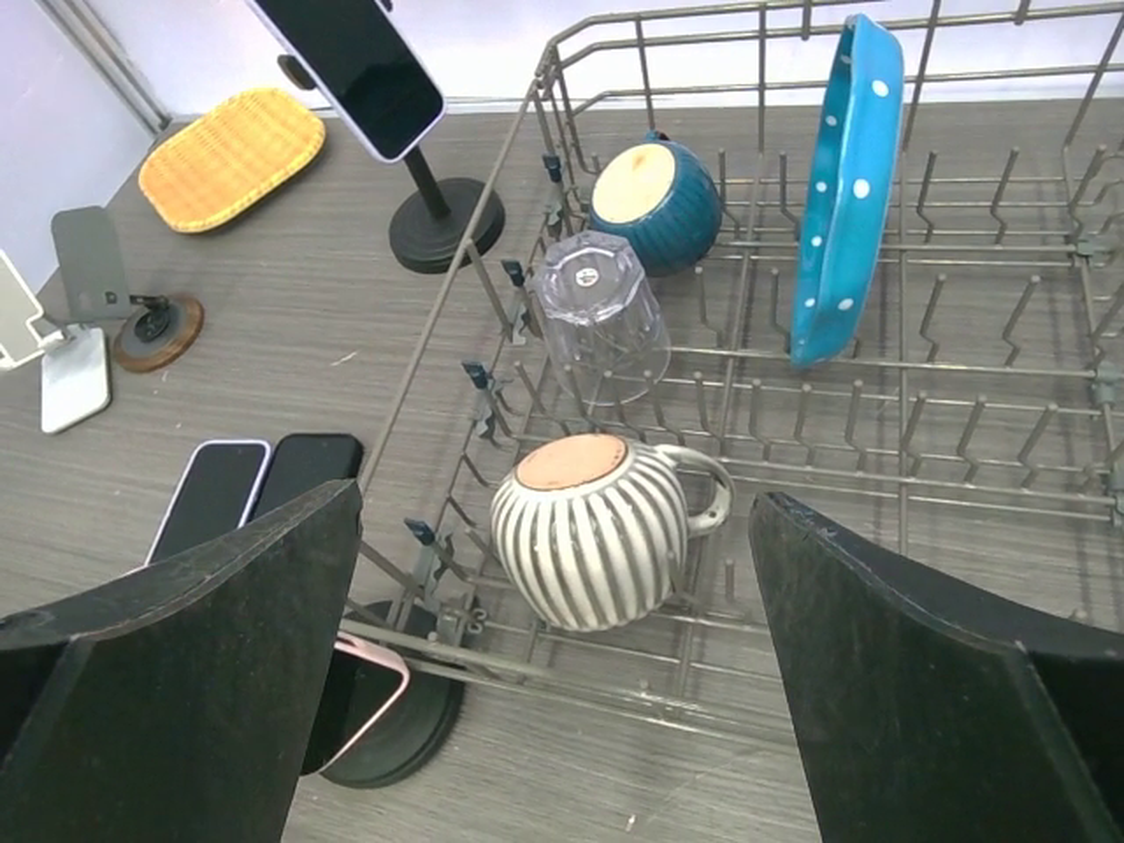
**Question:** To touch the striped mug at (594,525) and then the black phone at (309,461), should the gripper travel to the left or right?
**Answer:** left

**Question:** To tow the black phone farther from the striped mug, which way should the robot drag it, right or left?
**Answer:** left

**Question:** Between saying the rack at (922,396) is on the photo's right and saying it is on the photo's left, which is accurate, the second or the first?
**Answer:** the first

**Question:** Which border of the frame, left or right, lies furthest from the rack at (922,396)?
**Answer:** left

